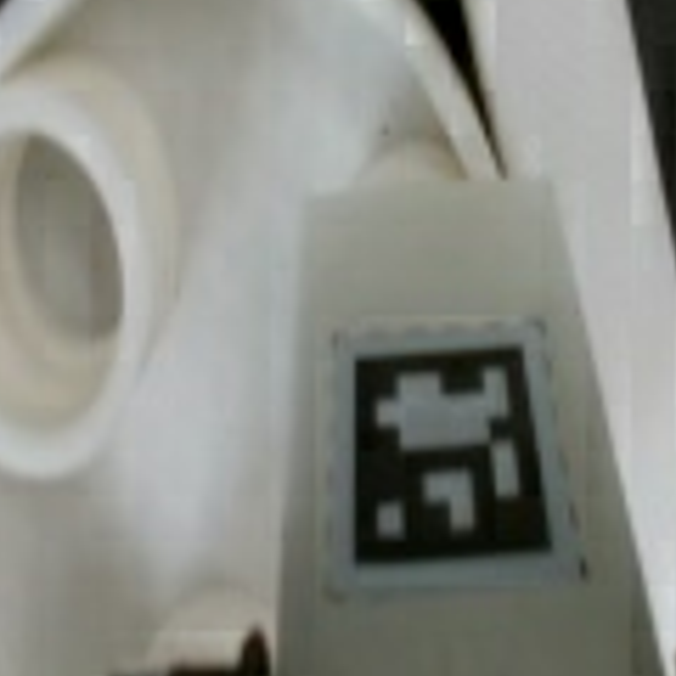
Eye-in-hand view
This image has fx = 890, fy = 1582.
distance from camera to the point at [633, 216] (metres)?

0.126 metres.

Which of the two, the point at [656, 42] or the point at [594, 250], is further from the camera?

The point at [656, 42].

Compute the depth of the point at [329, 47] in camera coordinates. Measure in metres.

0.148 metres.

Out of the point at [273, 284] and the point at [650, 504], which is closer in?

The point at [650, 504].

